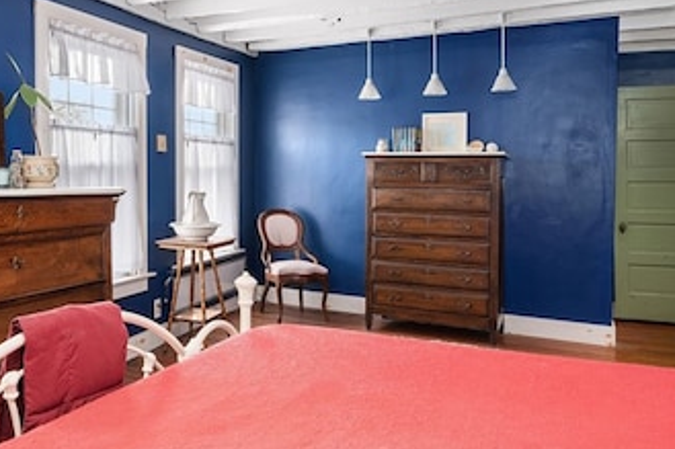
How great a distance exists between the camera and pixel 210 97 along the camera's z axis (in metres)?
5.28

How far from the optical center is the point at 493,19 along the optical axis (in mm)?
5164

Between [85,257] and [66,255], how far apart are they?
13cm

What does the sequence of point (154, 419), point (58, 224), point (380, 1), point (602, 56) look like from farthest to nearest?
point (602, 56)
point (380, 1)
point (58, 224)
point (154, 419)

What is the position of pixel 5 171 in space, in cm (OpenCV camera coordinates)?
(-156, -25, 273)

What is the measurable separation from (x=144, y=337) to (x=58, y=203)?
1.79 metres

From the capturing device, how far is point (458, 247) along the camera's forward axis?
4949 millimetres

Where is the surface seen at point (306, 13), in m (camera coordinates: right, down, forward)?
(-0.24, -1.58, 4.63)

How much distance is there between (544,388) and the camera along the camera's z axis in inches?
68.7

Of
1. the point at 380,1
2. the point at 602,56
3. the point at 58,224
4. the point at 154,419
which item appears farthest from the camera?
the point at 602,56

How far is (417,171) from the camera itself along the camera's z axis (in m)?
5.00

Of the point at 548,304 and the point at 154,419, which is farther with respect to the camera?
the point at 548,304

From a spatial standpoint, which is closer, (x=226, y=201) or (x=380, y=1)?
(x=380, y=1)

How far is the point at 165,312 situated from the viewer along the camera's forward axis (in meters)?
4.69

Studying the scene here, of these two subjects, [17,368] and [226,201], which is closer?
[17,368]

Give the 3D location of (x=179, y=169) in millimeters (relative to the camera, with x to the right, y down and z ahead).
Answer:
(-1256, -438, 4815)

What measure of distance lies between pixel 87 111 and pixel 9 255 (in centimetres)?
158

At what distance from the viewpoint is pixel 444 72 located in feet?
18.2

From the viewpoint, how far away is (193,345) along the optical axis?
2.01 meters

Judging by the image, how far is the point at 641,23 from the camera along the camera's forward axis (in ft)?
17.2

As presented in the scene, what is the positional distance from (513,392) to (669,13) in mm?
4495

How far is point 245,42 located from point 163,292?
248cm

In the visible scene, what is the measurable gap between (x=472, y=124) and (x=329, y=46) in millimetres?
1476
